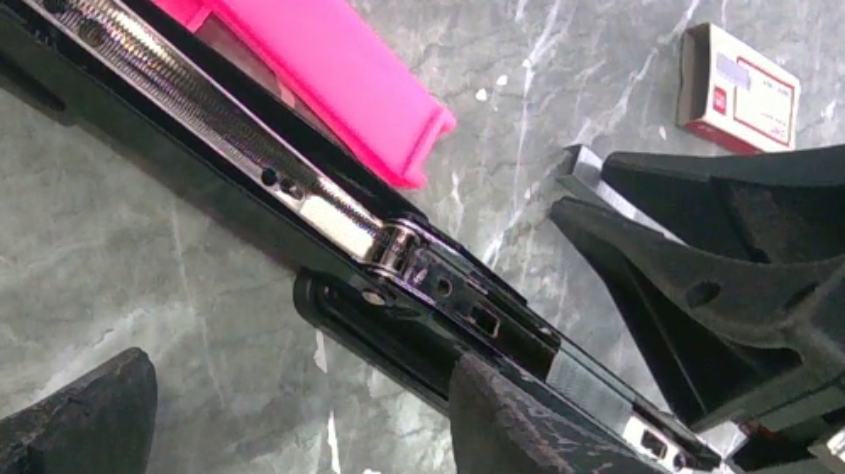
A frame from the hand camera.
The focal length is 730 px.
The approach depth from the fingertips to the white-and-red box near x=737, y=100 is about 16 cm.
Relative to the gripper, the white-and-red box near x=737, y=100 is on the right.
